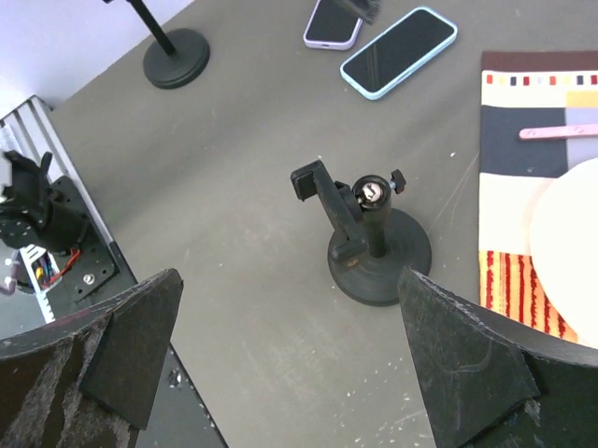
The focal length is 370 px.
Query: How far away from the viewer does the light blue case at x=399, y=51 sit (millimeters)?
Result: 486 millimeters
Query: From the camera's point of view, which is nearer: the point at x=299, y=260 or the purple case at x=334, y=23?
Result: the point at x=299, y=260
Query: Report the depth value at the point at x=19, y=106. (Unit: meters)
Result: 0.64 meters
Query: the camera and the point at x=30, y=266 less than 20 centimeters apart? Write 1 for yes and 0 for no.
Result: 0
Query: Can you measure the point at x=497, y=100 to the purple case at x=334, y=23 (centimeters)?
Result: 25 centimeters
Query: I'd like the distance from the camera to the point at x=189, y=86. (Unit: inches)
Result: 22 inches
